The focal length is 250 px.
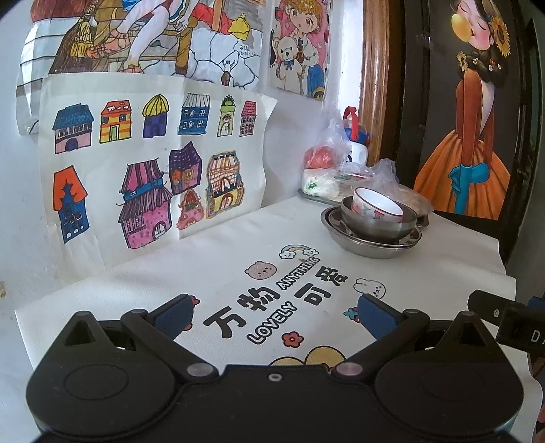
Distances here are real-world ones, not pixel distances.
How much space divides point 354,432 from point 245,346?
0.17m

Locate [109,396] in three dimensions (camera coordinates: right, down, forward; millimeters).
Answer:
(-39, 38, 41)

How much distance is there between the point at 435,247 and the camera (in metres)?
0.40

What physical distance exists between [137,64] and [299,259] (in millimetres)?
322

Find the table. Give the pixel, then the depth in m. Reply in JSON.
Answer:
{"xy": [217, 238], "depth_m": 0.366}

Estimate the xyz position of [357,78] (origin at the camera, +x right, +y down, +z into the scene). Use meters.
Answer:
(0.235, -0.443, 0.593)

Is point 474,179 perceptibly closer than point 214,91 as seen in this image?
No

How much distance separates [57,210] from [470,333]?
33.5cm

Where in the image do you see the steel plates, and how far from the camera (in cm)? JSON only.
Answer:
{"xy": [368, 245], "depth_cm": 32.8}

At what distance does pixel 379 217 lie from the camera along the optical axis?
1.130ft

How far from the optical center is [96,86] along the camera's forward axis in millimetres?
184

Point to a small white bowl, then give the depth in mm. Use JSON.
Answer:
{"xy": [374, 204], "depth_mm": 373}

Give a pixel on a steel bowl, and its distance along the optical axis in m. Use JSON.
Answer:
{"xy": [374, 228], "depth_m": 0.347}

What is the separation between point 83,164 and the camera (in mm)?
207

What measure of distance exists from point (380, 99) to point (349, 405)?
72.5 cm

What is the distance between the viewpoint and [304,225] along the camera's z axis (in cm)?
44.2

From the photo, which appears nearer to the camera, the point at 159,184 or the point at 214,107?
the point at 159,184

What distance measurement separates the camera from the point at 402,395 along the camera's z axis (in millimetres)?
45

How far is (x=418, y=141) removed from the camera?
0.78 m

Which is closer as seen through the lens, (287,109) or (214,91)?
(214,91)

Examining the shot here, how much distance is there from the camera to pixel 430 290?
11.11 inches
